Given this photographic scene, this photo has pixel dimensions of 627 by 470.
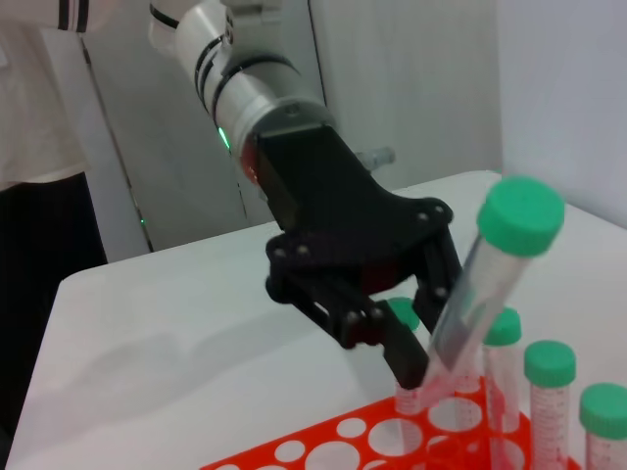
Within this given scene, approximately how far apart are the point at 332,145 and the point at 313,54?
5.767 ft

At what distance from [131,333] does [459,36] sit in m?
0.747

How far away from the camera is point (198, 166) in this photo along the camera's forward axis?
2201mm

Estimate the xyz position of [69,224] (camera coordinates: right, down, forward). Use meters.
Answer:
(-0.512, -0.024, 1.220)

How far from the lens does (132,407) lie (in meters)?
0.488

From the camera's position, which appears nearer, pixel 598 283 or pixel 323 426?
pixel 323 426

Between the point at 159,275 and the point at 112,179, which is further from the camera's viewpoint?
the point at 112,179

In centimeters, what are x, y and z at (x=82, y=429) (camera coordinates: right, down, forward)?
(-18.7, 15.2, 47.2)

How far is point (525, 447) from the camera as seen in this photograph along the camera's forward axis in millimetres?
313

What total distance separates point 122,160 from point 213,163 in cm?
33.0

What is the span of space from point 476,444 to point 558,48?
0.514 metres

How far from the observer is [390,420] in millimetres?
388

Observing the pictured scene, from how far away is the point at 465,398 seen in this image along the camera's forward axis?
1.138 feet

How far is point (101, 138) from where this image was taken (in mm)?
2118

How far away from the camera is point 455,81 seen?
1.082 m

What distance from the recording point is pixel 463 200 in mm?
797

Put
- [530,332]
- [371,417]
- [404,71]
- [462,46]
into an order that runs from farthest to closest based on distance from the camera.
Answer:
1. [404,71]
2. [462,46]
3. [530,332]
4. [371,417]
